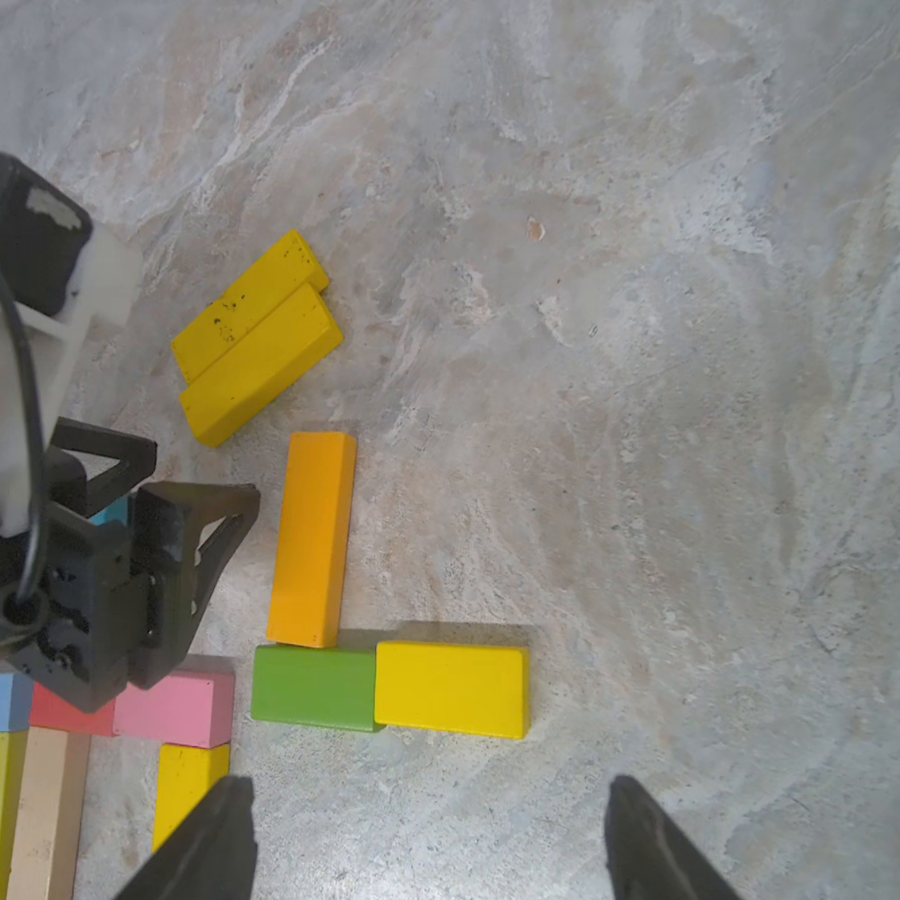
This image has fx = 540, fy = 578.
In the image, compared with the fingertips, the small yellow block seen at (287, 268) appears higher.
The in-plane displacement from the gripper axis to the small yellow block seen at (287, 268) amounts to 0.071 meters left and 0.058 meters up.
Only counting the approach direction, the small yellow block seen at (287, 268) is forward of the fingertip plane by 0.231 meters.
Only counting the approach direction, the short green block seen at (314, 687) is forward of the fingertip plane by 0.108 meters.
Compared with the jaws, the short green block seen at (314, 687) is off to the left.
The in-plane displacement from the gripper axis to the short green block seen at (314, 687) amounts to 0.047 meters left and 0.086 meters down.
